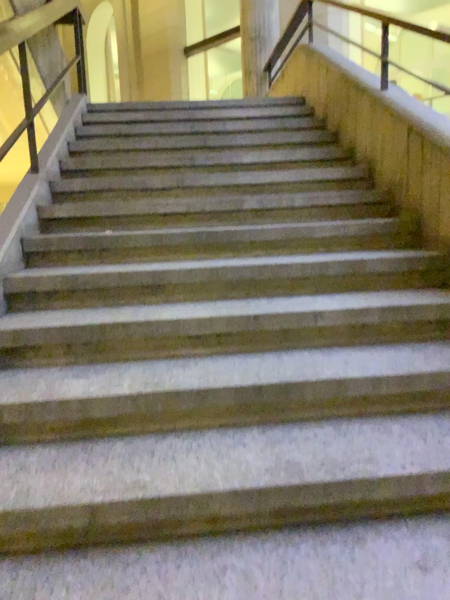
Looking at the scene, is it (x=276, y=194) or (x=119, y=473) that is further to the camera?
(x=276, y=194)

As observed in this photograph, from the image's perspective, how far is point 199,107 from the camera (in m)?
4.36

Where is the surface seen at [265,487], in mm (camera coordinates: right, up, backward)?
(105, -497, -1274)

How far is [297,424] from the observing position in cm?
154

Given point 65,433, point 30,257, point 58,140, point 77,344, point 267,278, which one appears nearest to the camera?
point 65,433

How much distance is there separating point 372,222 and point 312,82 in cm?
229

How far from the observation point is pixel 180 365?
163cm

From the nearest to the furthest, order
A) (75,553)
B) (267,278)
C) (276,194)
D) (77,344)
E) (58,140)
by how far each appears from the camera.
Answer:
(75,553) < (77,344) < (267,278) < (276,194) < (58,140)

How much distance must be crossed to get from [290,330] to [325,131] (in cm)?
238

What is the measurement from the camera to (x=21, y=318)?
6.16 ft

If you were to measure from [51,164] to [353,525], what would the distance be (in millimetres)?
2555

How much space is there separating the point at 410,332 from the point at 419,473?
2.37 feet

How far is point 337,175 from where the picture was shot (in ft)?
10.0

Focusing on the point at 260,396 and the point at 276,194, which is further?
the point at 276,194

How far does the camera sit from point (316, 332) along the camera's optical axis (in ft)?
6.36

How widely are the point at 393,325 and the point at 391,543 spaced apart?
0.93 meters

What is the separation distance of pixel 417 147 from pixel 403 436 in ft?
5.34

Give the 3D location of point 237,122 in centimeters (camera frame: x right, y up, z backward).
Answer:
(10, 138, -401)

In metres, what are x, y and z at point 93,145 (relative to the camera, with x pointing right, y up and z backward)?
(-0.92, 1.04, -3.51)

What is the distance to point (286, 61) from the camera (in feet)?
15.9

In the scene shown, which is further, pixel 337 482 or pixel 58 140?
pixel 58 140

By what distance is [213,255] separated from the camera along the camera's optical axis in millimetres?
2428

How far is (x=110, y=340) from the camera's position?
1.89m
